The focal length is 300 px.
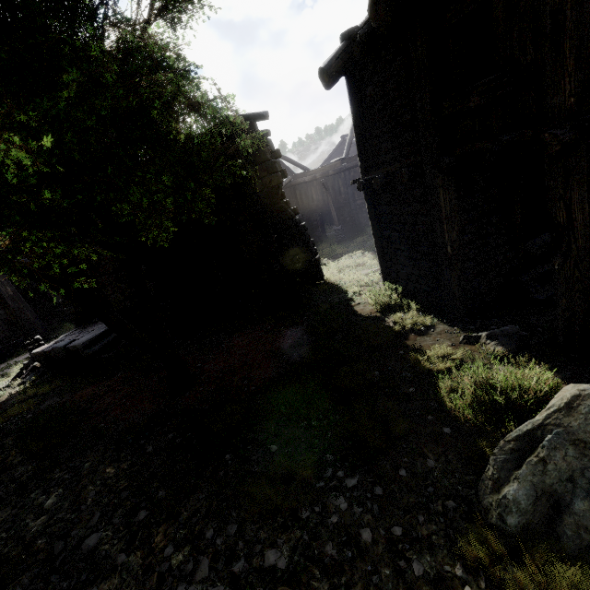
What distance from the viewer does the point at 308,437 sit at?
4949 millimetres

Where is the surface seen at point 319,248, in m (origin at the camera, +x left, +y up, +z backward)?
(-1.83, 3.49, -22.12)

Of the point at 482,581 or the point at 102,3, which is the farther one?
the point at 102,3

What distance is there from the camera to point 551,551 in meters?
2.69

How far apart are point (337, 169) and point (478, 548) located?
2252 centimetres

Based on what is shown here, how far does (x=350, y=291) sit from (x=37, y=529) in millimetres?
9820

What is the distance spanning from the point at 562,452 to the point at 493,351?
2769mm

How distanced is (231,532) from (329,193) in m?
20.3

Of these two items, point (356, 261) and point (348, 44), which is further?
point (356, 261)

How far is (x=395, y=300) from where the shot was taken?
8.53 m

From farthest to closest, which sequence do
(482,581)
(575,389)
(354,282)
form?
(354,282)
(575,389)
(482,581)

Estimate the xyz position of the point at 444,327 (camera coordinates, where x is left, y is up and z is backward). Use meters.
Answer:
(-3.52, -0.77, -6.94)

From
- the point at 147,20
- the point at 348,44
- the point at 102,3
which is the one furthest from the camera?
the point at 348,44

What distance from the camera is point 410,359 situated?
596 centimetres

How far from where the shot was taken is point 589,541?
2652mm

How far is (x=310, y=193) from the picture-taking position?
23.9m

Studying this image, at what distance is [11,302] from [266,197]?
21.6 metres

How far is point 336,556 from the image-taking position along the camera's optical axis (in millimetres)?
3238

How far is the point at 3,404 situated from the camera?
33.0 feet

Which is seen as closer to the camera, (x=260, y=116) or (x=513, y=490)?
(x=513, y=490)

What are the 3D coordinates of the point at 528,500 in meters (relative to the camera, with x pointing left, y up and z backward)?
(-2.26, -1.98, -2.85)

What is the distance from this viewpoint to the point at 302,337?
8.64m

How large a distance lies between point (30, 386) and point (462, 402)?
14.1m
